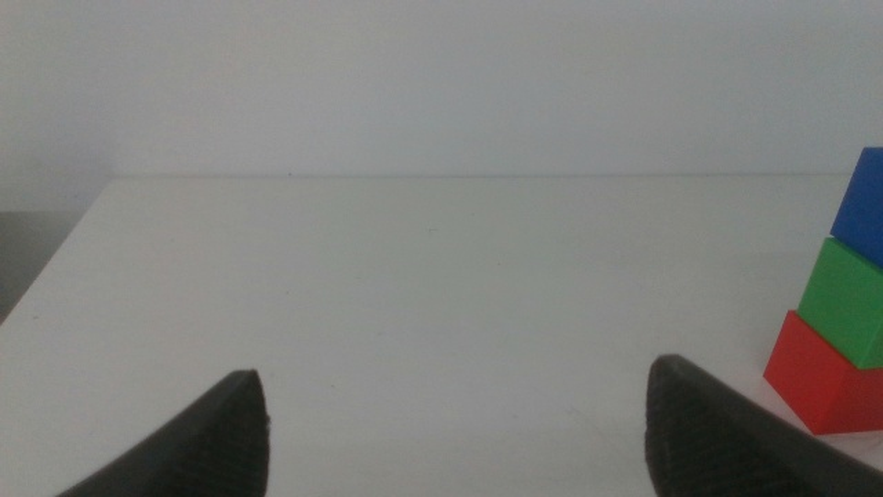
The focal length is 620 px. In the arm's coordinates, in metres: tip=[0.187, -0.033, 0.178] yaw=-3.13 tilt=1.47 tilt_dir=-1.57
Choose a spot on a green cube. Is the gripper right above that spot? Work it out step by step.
Green cube: pixel (842, 303)
Going straight down, the gripper lands: below the image
Offset right in the image ~ 0.196 m
Offset up in the image ~ 0.164 m
Image right, in the arm's axes = (cos(yaw), sin(yaw)) = (cos(-3.13), sin(-3.13)) = (-1.000, -0.012)
Image up, in the arm's axes = (-sin(yaw), cos(yaw)) = (0.012, -1.000)
Move = offset right * image right + offset up * image up = 0.196 * (-1.000, -0.012) + 0.164 * (0.012, -1.000) = (-0.194, -0.166) m
Target = tip + move = (0.187, -0.033) + (-0.194, -0.166) = (-0.007, -0.199) m
Length of the move = sqrt((-0.194)**2 + (-0.166)**2) = 0.255 m
Lined up (within 0.02 m)? 0.255 >= 0.02, so no
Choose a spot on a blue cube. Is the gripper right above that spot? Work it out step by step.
Blue cube: pixel (857, 229)
Going straight down, the gripper lands: below the image
Offset right in the image ~ 0.199 m
Offset up in the image ~ 0.176 m
Image right, in the arm's axes = (cos(yaw), sin(yaw)) = (cos(-3.13), sin(-3.13)) = (-1.000, -0.012)
Image up, in the arm's axes = (-sin(yaw), cos(yaw)) = (0.012, -1.000)
Move = offset right * image right + offset up * image up = 0.199 * (-1.000, -0.012) + 0.176 * (0.012, -1.000) = (-0.197, -0.178) m
Target = tip + move = (0.187, -0.033) + (-0.197, -0.178) = (-0.010, -0.211) m
Length of the move = sqrt((-0.197)**2 + (-0.178)**2) = 0.266 m
Lined up (within 0.02 m)? 0.266 >= 0.02, so no
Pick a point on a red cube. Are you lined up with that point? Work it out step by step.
Red cube: pixel (832, 392)
Going straight down, the gripper lands: below the image
Offset right in the image ~ 0.197 m
Offset up in the image ~ 0.147 m
Image right, in the arm's axes = (cos(yaw), sin(yaw)) = (cos(-3.13), sin(-3.13)) = (-1.000, -0.012)
Image up, in the arm's axes = (-sin(yaw), cos(yaw)) = (0.012, -1.000)
Move = offset right * image right + offset up * image up = 0.197 * (-1.000, -0.012) + 0.147 * (0.012, -1.000) = (-0.195, -0.149) m
Target = tip + move = (0.187, -0.033) + (-0.195, -0.149) = (-0.008, -0.182) m
Length of the move = sqrt((-0.195)**2 + (-0.149)**2) = 0.245 m
Lined up (within 0.02 m)? 0.245 >= 0.02, so no
